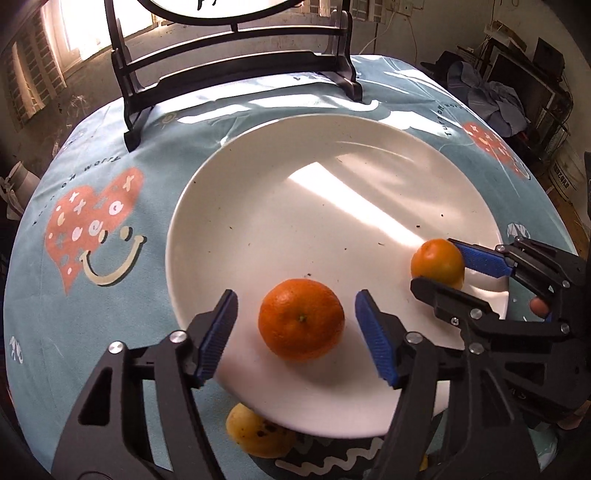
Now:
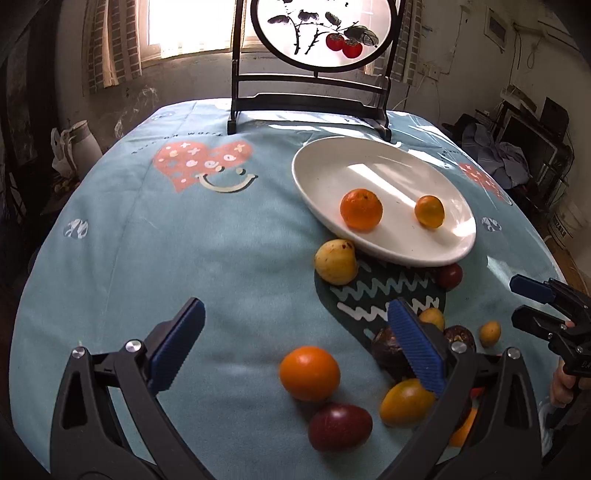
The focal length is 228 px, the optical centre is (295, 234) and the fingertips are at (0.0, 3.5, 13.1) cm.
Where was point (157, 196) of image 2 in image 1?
[53, 303]
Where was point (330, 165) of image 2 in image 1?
[256, 184]
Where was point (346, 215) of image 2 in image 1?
[271, 344]
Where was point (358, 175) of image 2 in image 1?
[306, 194]
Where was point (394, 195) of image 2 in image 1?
[373, 228]
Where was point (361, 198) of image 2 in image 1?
[295, 320]
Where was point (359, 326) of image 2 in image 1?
out of view
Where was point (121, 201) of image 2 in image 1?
[31, 313]
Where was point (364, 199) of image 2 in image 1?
[301, 325]
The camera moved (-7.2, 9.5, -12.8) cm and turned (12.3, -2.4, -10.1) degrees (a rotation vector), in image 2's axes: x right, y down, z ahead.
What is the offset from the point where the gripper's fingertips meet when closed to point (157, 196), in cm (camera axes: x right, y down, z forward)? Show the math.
In image 1: (53, 303)
Lens distortion: too large to triangulate
Depth by eye ~ 23.8 cm
Right of the camera ~ -16.8 cm
Down from the camera ~ -4.6 cm
From the fingertips = (right, down, depth) - fingertips = (-16.8, -4.6, 23.8) - (0.0, 3.5, 13.1) = (-16.8, -8.1, 10.7) cm
Would closing now pinch that exact spot? no
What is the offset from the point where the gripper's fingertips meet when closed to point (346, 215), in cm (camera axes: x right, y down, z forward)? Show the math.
In image 1: (271, 344)
Lens distortion: small
With the camera's turn undone = (271, 344) rotated by (-12.3, 2.4, 10.1) degrees = (252, 405)
Disparity in y = 405 - 215 = 190 px
Pixels from centre = 405 - 234 = 171 px
Depth = (focal length * move down - pixels from centre * move ahead) / disparity = (228 * 9.5 - 171 * (-12.8)) / 190 = (2166 - (-2188.8)) / 190 = 4354.8 / 190 = 22.9 cm
Right of the camera = (x - centre x) * depth / focal length = (346 - 295) * 22.9 / 228 = 5.1 cm
Down from the camera = (y - centre y) * depth / focal length = (215 - 234) * 22.9 / 228 = -1.9 cm
From the fingertips = (right, down, depth) - fingertips = (5.1, -1.9, 22.9) - (0.0, 3.5, 13.1) = (5.1, -5.4, 9.8) cm
Would closing now pinch that exact spot? no
